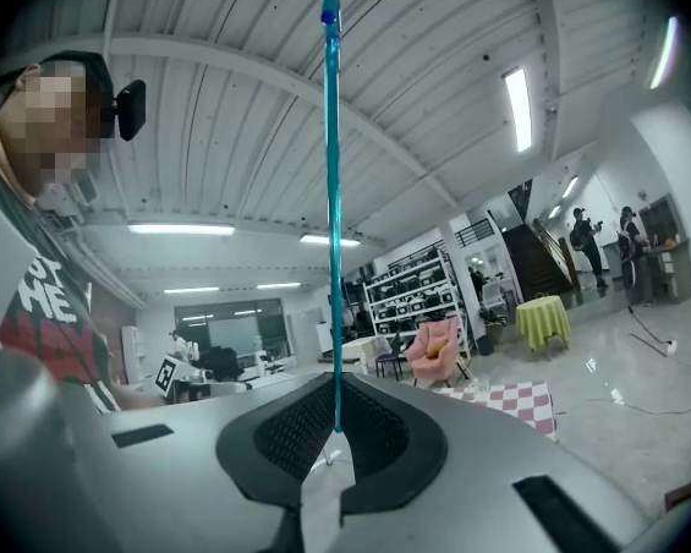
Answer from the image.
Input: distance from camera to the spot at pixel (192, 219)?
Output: 1.90 m.
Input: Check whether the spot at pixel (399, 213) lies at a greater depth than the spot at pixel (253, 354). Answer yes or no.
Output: No.
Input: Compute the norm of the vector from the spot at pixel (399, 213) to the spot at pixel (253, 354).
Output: 5.19 m.
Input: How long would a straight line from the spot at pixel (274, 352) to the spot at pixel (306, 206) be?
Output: 4.37 m.
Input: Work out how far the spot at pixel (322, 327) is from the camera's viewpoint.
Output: 5.93 m.
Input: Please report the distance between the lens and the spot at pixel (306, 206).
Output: 2.53 m.
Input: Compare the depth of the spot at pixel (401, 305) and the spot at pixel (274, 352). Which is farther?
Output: The spot at pixel (274, 352).
